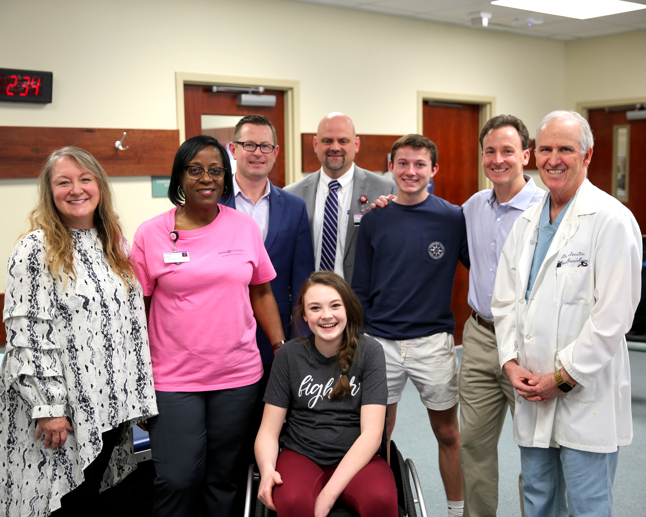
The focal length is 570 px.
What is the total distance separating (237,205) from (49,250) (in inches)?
37.7

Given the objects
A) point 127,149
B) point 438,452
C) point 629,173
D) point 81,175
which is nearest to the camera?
point 81,175

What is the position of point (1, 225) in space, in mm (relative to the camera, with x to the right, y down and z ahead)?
(-1988, -206, 3555)

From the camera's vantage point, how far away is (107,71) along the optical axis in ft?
12.4

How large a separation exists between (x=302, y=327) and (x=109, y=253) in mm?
828

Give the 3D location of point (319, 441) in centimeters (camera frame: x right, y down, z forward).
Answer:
(-1, 62, 194)

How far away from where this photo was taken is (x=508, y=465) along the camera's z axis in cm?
322

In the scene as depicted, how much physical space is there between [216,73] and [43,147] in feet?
4.29

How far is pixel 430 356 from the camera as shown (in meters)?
2.41

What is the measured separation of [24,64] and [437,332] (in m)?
2.96

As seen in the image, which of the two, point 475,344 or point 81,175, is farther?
point 475,344

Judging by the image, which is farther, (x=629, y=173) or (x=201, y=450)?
(x=629, y=173)

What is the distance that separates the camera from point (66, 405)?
175 cm

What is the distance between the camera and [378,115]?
4992mm

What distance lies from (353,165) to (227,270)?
119 cm

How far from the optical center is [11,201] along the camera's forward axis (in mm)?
3574

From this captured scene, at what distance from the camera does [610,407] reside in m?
1.80

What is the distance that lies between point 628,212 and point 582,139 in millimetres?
274

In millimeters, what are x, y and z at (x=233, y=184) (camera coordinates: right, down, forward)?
(-388, -321, 2504)

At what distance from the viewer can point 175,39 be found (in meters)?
3.98

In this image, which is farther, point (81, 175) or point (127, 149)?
point (127, 149)

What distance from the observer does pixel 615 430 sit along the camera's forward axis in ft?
5.86

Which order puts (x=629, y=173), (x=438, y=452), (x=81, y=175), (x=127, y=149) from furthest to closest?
1. (x=629, y=173)
2. (x=127, y=149)
3. (x=438, y=452)
4. (x=81, y=175)
